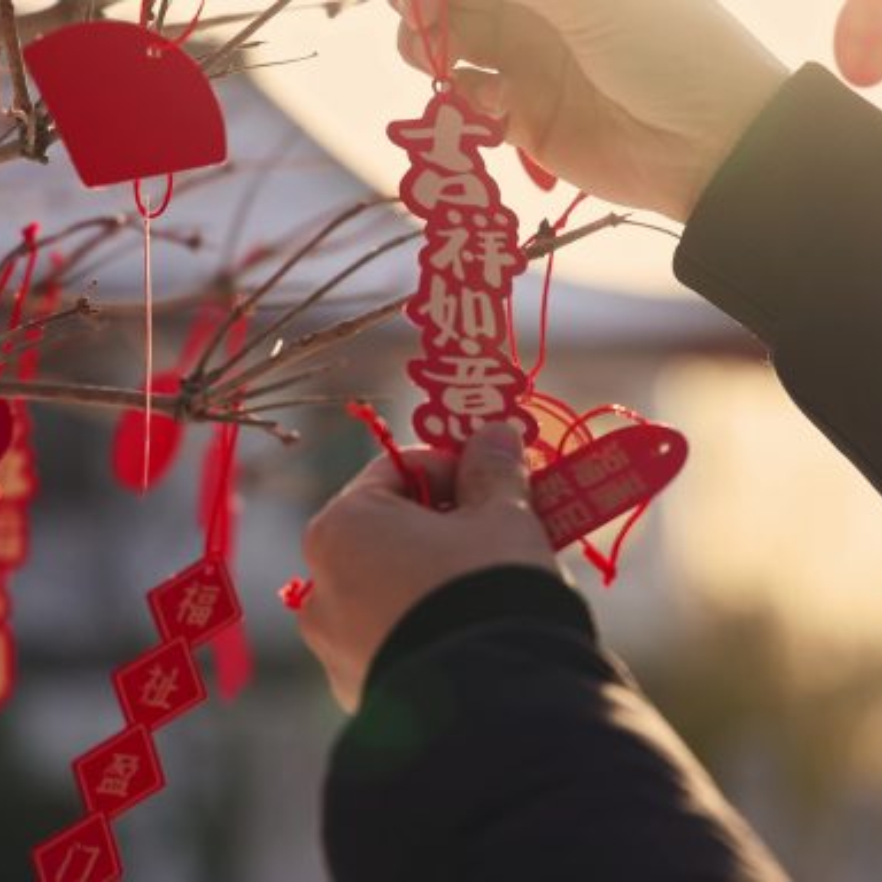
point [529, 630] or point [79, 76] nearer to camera point [529, 630]
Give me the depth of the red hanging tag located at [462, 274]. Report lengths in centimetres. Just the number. 101.5
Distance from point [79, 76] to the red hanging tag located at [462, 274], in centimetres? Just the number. 15.8
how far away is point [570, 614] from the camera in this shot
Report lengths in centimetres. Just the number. 79.7
